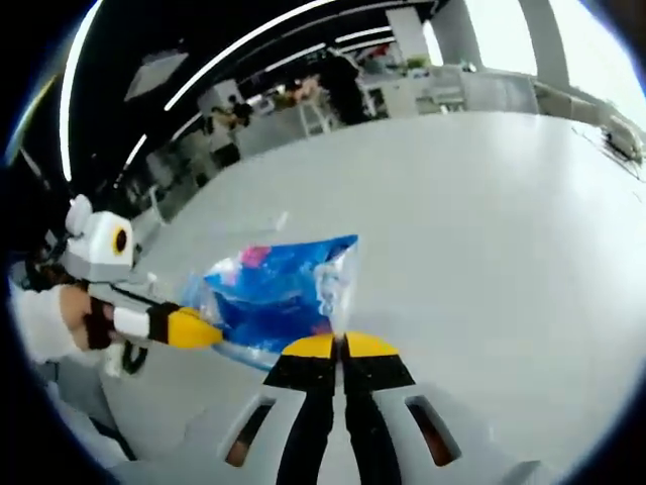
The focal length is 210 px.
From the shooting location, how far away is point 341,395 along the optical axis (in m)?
0.15

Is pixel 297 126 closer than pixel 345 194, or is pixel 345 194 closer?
pixel 345 194

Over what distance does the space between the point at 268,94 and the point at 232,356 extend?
12.489 feet

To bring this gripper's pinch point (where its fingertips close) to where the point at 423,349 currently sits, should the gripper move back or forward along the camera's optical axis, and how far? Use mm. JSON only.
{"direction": "forward", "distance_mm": 34}

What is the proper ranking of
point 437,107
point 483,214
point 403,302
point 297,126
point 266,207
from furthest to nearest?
point 437,107, point 297,126, point 266,207, point 483,214, point 403,302

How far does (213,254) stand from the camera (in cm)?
40.1

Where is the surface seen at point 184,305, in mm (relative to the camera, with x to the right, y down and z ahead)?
(-259, 117, 290)

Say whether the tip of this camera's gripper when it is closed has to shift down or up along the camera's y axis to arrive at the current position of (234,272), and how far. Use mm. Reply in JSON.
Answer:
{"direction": "up", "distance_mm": 24}

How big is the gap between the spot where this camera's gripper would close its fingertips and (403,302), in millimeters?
97

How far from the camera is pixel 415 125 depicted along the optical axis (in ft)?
1.91

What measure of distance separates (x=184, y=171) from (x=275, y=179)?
4852 millimetres

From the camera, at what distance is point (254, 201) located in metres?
0.52

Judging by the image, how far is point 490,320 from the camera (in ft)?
0.50

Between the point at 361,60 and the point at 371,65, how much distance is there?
0.22 meters

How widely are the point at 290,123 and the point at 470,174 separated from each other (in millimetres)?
894

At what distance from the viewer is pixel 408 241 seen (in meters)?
0.26

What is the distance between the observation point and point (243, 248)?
37.7 centimetres

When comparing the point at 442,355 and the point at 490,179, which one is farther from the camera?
the point at 490,179

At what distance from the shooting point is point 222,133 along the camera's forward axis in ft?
8.91

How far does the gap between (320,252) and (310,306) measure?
54 mm

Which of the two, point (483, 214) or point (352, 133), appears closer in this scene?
point (483, 214)

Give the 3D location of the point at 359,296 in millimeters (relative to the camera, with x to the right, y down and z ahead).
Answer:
(28, 64, 227)

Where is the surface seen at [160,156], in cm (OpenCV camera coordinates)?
(-396.7, -187.2, 343.3)

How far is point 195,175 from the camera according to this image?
3872mm

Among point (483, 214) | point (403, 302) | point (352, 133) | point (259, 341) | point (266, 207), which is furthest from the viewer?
point (352, 133)

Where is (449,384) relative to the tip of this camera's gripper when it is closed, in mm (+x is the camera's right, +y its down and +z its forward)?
(85, 67, 0)

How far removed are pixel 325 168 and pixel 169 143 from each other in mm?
5185
